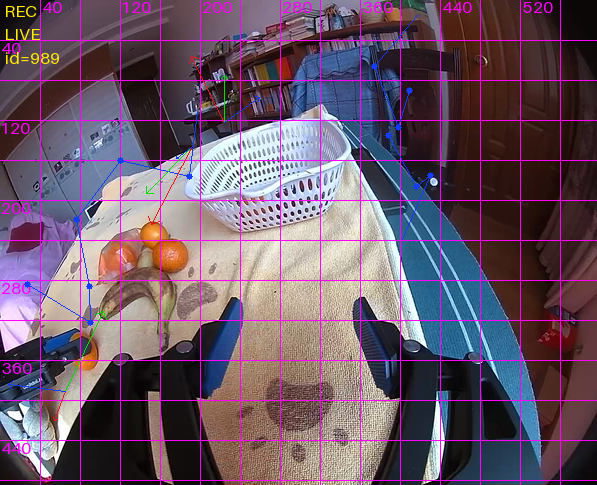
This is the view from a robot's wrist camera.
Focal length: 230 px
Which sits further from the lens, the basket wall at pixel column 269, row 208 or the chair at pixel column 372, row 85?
The chair
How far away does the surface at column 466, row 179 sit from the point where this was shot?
106.6 cm
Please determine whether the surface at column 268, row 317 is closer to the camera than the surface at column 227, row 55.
Yes
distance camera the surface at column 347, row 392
11.9 cm
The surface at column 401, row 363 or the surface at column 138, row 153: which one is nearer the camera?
The surface at column 401, row 363
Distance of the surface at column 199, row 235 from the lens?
26.5 cm
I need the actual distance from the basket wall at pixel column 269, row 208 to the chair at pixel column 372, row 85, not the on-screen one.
99.1 cm
